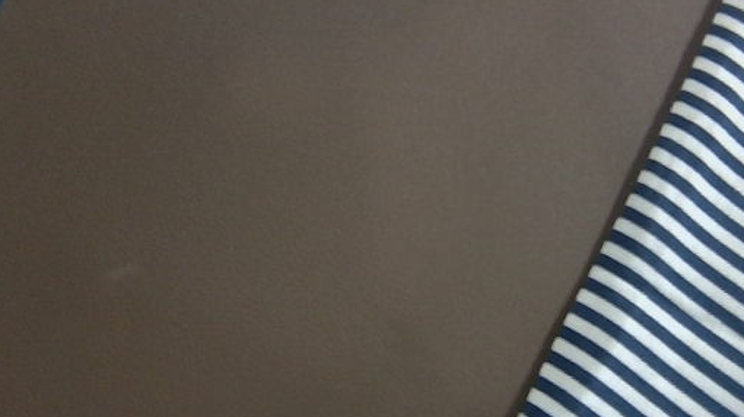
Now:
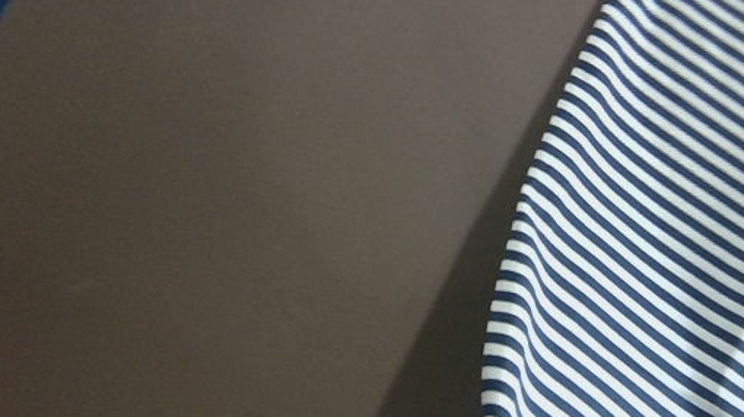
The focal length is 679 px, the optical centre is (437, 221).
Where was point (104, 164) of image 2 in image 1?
[147, 126]
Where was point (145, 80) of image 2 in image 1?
[194, 26]
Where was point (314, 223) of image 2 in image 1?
[399, 195]
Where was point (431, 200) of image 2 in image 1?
[544, 165]
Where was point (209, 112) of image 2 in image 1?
[270, 63]
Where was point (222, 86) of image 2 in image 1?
[286, 31]
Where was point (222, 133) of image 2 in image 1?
[286, 87]
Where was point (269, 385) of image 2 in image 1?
[346, 396]
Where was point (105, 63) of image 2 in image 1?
[149, 7]
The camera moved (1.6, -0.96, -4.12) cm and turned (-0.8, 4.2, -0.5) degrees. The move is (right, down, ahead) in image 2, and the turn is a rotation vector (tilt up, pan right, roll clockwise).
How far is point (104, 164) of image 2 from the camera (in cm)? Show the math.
Same point in image 1: (147, 126)
Lens distortion: small
Corrected for the turn = (147, 126) rotated by (0.8, -4.2, 0.5) degrees = (86, 110)
Parallax in y = 110 − 164 = -54 px
Pixels from centre = 110 − 221 = -111 px
Depth = (focal length × move down − pixels from centre × move ahead) ÷ parallax = (679 × (-0.96) − (-111) × (-4.12)) ÷ (-54) = (-651.84 − 457.32) ÷ (-54) = -1109.16 ÷ (-54) = 20.5 cm
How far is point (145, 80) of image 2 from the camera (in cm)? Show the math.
Same point in image 1: (194, 26)
Lens distortion: small
Corrected for the turn = (194, 26) rotated by (0.8, -4.2, 0.5) degrees = (137, 7)
Parallax in y = 7 − 80 = -73 px
Pixels from centre = 7 − 221 = -214 px
Depth = (focal length × move down − pixels from centre × move ahead) ÷ parallax = (679 × (-0.96) − (-214) × (-4.12)) ÷ (-73) = (-651.84 − 881.68) ÷ (-73) = -1533.52 ÷ (-73) = 21.0 cm
